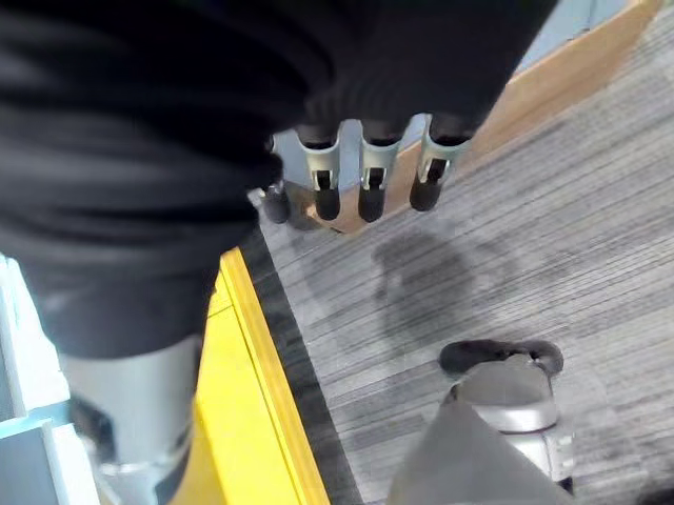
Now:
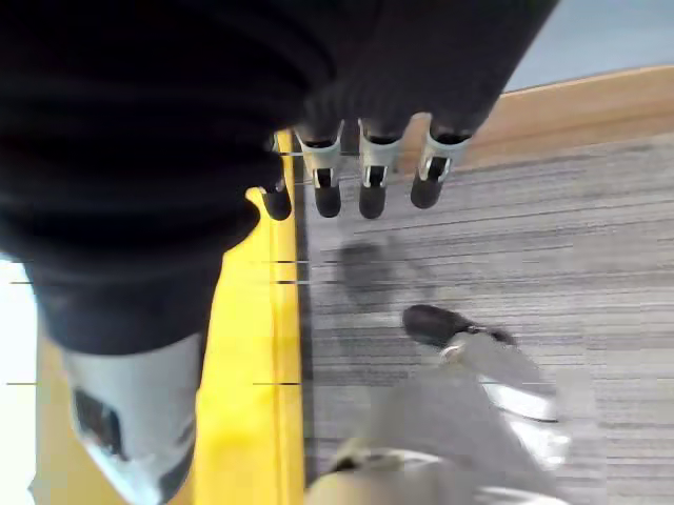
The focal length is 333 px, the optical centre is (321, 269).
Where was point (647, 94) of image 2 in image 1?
[514, 107]
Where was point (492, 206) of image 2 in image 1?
[435, 237]
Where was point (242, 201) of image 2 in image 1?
on the gripper
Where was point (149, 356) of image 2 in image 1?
on the gripper
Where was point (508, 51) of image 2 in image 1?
on the gripper
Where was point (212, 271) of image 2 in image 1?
on the gripper
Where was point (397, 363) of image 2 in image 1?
[409, 406]
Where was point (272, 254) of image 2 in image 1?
[252, 367]
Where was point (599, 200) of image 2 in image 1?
[529, 196]
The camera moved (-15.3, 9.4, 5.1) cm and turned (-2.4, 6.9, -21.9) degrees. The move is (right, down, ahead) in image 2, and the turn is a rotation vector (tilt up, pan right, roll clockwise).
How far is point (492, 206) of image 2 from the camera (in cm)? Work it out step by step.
In image 1: (435, 237)
Lens distortion: small
Corrected for the turn = (435, 237) rotated by (2.4, -6.9, 21.9) degrees = (399, 261)
Disparity in x = 399 - 492 = -93 px
Pixels from centre = 399 - 321 = 78 px
Depth = (focal length * move right - pixels from centre * move ahead) / disparity = (333 * (-15.3) - 78 * 5.1) / (-93) = (-5094.9 - 397.8) / (-93) = -5492.7 / (-93) = 59.1 cm
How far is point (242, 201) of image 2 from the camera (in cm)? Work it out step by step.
In image 1: it moves with the camera, so can't triangulate
Estimated depth: about 6.8 cm
